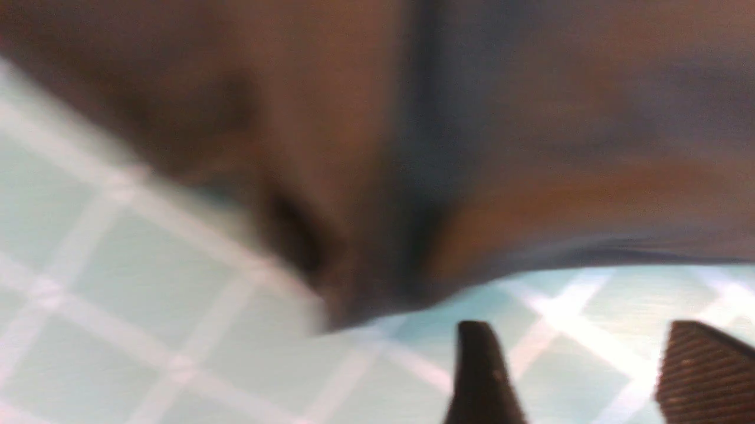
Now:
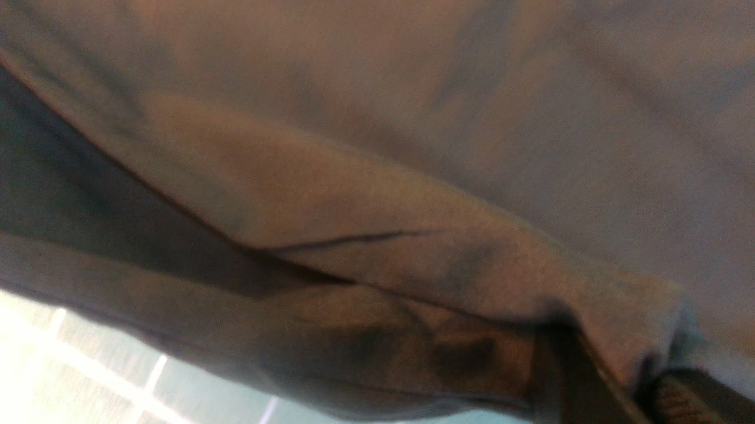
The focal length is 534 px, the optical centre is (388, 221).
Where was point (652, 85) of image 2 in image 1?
out of view
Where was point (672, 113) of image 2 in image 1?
out of view
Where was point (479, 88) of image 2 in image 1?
out of view
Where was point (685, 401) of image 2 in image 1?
on the gripper
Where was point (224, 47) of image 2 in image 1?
out of view
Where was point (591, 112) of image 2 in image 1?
out of view
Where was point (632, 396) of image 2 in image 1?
on the gripper
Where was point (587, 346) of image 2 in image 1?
on the gripper
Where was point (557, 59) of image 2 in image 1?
out of view
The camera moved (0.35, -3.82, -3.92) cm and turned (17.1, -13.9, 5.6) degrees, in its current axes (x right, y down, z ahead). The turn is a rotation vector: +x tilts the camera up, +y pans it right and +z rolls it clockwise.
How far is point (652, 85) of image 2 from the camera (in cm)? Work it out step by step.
Match in image 1: out of view, so can't triangulate
Depth by eye ≈ 18.4 cm
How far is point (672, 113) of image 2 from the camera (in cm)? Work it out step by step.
Match in image 1: out of view, so can't triangulate
Depth by eye ≈ 18.3 cm
